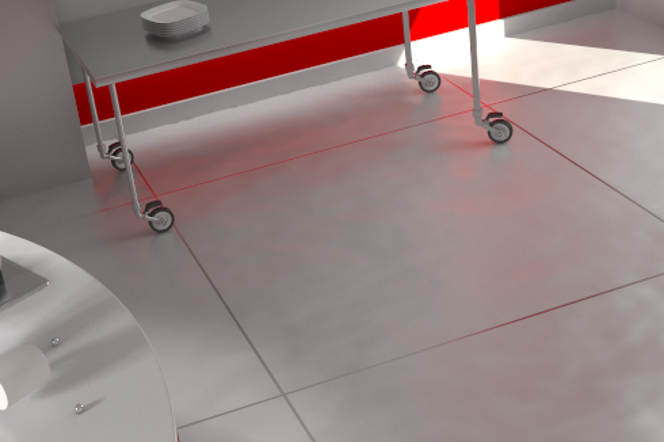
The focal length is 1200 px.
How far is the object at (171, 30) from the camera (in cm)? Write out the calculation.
Endpoints: (144, 30), (209, 27)
True size ≈ 24.8 cm
Apparent size = √((209 - 144)² + (30 - 27)²) = 65 px
Depth = focal length × true size / apparent size = 1200 × 24.8 / 65 = 457.8 cm
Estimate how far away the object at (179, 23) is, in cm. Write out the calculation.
Endpoints: (142, 23), (208, 19)
True size ≈ 25.4 cm
Apparent size = √((208 - 142)² + (23 - 19)²) = 66 px
Depth = focal length × true size / apparent size = 1200 × 25.4 / 66 = 461.8 cm
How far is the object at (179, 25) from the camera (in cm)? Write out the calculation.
Endpoints: (143, 27), (208, 23)
True size ≈ 24.9 cm
Apparent size = √((208 - 143)² + (27 - 23)²) = 65 px
Depth = focal length × true size / apparent size = 1200 × 24.9 / 65 = 459.7 cm
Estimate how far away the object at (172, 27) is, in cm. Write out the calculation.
Endpoints: (143, 28), (208, 24)
True size ≈ 24.9 cm
Apparent size = √((208 - 143)² + (28 - 24)²) = 65 px
Depth = focal length × true size / apparent size = 1200 × 24.9 / 65 = 459.7 cm
